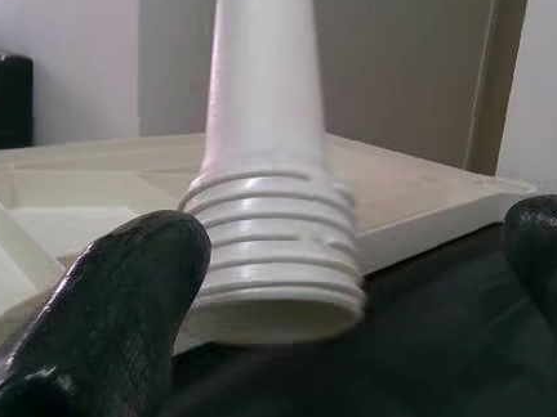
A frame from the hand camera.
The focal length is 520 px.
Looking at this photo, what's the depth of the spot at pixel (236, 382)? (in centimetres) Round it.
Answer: It's 21 cm away.
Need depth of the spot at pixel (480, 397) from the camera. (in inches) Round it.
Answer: 9 in or so.
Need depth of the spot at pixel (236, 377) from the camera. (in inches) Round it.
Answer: It's 9 in away.
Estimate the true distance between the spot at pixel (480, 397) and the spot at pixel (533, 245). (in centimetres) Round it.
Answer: About 16 cm apart.
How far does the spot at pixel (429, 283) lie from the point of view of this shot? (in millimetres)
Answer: 343 mm, roughly.
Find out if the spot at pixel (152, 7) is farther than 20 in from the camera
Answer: yes
